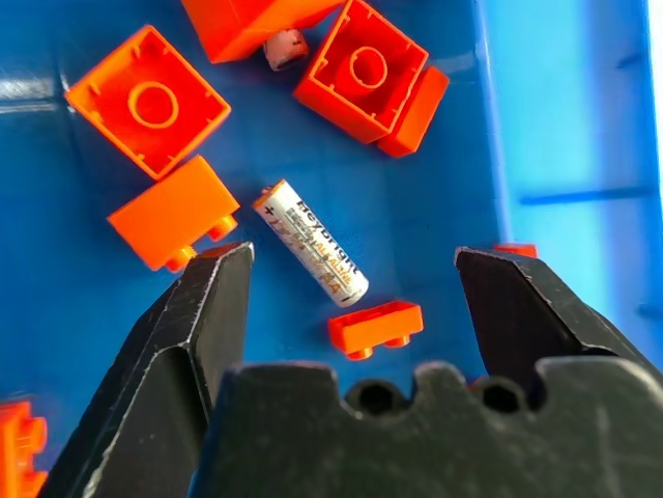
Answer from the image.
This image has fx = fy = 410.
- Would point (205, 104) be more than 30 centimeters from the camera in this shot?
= no
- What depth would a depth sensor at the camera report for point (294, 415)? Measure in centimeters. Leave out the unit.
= 5.0
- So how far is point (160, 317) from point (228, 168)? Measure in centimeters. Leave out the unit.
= 8.7
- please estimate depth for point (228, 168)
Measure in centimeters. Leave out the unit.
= 14.5
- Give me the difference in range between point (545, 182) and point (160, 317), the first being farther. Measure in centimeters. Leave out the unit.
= 10.6
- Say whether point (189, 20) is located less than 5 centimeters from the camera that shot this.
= no
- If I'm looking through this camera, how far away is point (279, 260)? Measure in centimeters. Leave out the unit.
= 15.4
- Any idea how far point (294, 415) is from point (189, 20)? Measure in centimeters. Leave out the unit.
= 13.6
